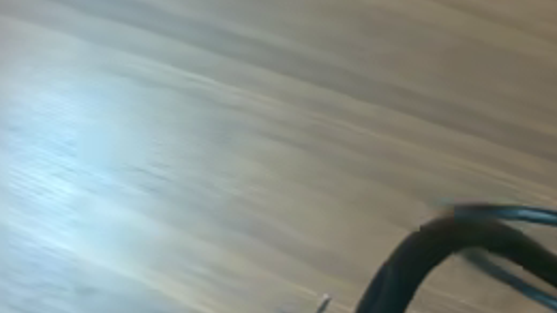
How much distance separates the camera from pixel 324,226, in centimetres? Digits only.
35.4

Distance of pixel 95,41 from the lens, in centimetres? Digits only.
38.7

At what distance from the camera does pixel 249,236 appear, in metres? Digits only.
0.355

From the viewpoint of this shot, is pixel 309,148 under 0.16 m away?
No

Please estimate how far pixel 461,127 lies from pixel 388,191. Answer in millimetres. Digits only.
53

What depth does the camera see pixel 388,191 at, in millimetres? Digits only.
356

